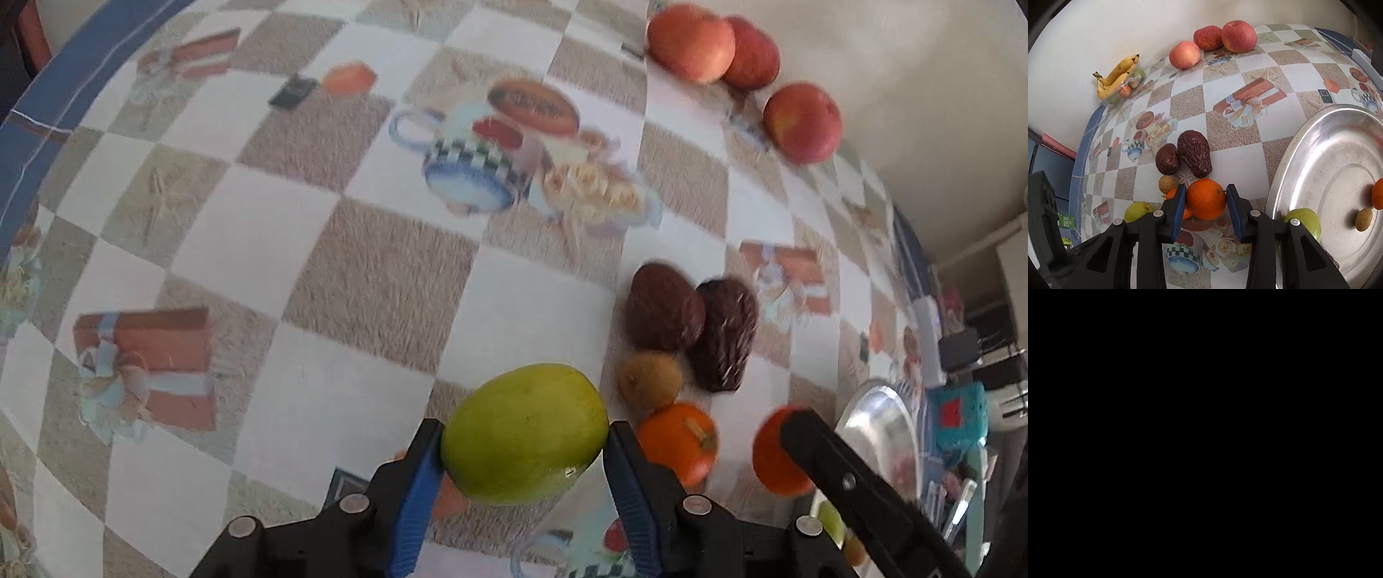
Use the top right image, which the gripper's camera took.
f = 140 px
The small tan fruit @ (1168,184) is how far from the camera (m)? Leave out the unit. 0.148
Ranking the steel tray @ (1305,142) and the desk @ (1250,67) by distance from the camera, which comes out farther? desk
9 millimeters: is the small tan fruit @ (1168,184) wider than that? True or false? True.
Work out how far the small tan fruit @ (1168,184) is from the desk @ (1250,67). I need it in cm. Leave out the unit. 21.6
